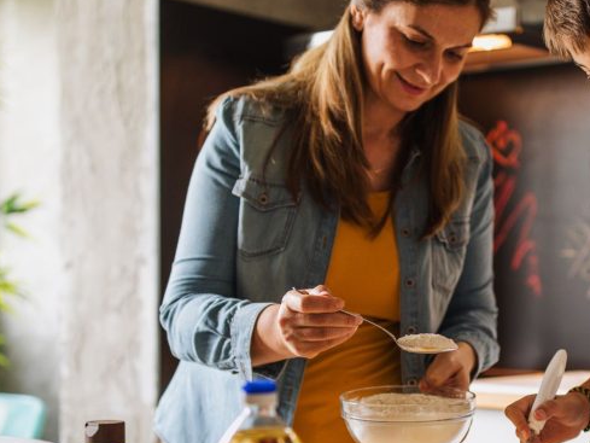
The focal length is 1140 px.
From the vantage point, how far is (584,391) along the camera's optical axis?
1.50 m

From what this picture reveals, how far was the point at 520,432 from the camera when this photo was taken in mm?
1382

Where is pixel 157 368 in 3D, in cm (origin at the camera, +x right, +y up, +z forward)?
(-40, -43, 333)

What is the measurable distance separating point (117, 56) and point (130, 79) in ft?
0.29

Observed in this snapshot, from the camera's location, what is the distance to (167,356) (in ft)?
11.0

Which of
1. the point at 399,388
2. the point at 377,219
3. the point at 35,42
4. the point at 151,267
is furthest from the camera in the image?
the point at 35,42

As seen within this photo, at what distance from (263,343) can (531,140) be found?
2160mm

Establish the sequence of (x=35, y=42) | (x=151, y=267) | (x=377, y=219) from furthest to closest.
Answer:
1. (x=35, y=42)
2. (x=151, y=267)
3. (x=377, y=219)

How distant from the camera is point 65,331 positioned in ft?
11.7

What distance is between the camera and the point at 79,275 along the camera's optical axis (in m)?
3.54

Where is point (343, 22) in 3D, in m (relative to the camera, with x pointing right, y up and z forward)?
(0.08, 0.31, 1.80)

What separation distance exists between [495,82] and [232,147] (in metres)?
2.02

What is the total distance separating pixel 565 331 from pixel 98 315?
1.42 metres

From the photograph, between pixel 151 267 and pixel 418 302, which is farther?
pixel 151 267

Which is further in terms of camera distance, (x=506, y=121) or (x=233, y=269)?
(x=506, y=121)

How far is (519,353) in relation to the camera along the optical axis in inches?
138

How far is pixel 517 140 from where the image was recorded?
11.6ft

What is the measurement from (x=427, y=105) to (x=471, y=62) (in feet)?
5.17

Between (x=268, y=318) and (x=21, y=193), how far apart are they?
2856 mm

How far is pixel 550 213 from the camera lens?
347cm

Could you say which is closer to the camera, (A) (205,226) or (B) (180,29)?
(A) (205,226)

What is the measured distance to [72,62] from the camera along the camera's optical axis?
3.59 metres

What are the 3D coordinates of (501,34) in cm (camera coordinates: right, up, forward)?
(54, 49, 295)
